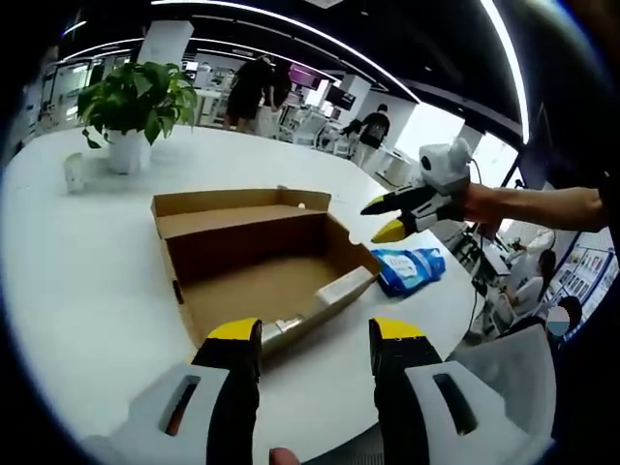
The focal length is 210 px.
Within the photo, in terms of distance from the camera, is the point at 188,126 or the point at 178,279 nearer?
the point at 178,279

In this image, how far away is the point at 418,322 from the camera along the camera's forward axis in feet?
1.216

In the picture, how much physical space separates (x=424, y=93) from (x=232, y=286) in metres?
6.026

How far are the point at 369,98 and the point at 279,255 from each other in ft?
24.031

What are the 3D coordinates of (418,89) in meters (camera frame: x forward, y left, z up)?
(4.003, -2.672, 3.761)

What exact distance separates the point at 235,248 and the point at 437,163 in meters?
0.315

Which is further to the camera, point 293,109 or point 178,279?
point 293,109

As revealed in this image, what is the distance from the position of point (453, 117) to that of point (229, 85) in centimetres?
507.8

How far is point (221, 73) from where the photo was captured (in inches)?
143.17

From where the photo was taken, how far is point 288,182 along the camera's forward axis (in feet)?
2.122

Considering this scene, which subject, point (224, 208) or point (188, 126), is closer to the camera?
point (224, 208)

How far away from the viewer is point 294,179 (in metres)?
0.688

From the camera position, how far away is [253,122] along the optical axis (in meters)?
2.513

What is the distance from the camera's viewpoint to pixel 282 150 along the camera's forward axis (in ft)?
3.031

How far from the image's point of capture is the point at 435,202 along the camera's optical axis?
259mm

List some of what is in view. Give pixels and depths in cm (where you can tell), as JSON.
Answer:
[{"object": "white table", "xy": [87, 291]}, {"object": "small glass", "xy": [75, 172]}, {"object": "potted plant", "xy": [136, 102]}, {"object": "blue soft packet", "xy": [409, 269], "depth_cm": 44.9}, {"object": "brown cardboard shoe box", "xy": [262, 266], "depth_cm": 33.5}]

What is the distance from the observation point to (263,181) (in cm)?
59.0

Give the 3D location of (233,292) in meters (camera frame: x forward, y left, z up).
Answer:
(0.274, 0.122, -0.089)
